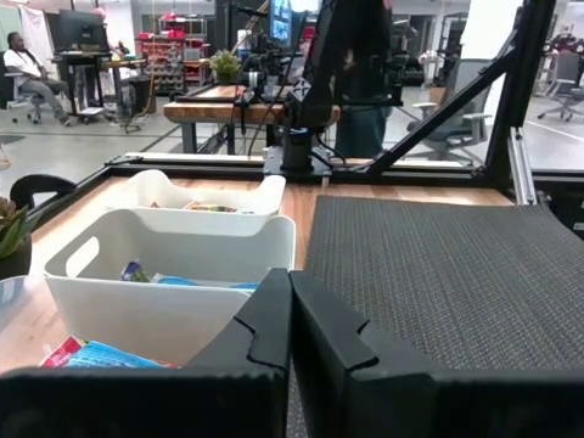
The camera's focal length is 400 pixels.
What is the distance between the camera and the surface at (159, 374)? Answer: 0.033 m.
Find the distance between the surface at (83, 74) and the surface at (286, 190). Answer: 4.522 m.
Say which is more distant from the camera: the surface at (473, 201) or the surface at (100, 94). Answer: The surface at (100, 94).
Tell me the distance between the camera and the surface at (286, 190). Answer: 0.715 m.
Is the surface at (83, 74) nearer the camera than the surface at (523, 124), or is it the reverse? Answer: The surface at (523, 124).
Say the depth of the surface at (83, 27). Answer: 4.055 m.
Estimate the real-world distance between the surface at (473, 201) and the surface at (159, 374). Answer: 0.744 m.
